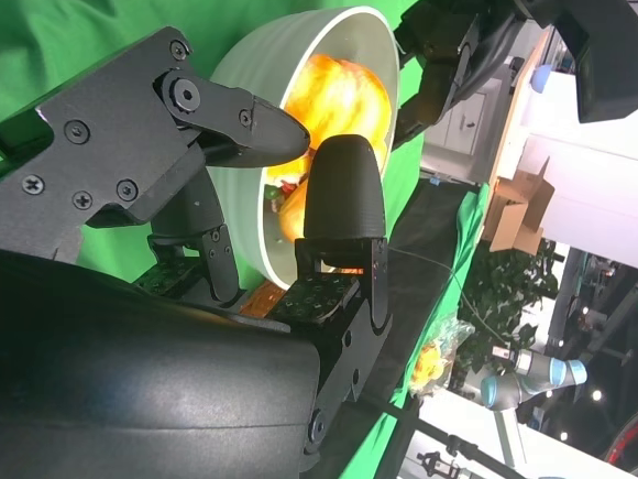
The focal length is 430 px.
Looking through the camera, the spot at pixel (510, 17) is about 1.0 ft away.
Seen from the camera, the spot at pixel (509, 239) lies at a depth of 8.0 ft.
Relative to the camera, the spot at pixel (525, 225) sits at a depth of 7.9 ft.
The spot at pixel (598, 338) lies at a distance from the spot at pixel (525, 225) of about 13.3 ft.
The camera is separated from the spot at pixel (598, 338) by 17.6 ft.
